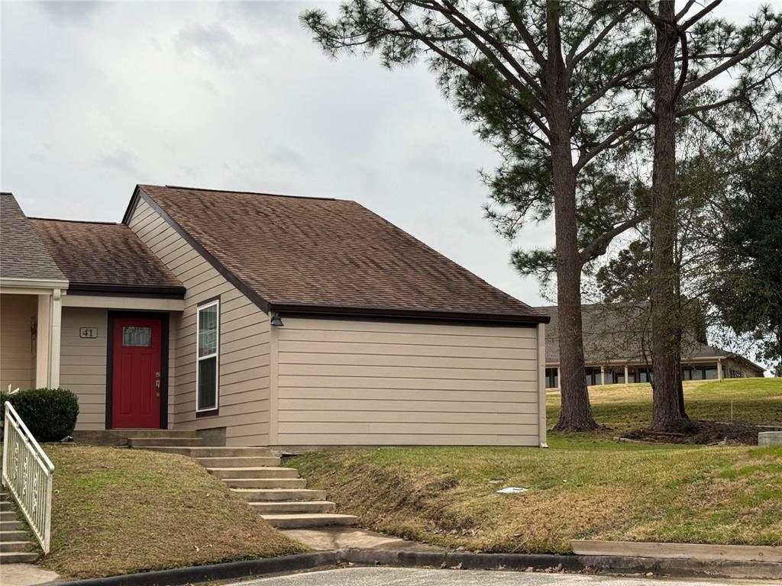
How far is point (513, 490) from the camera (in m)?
12.055
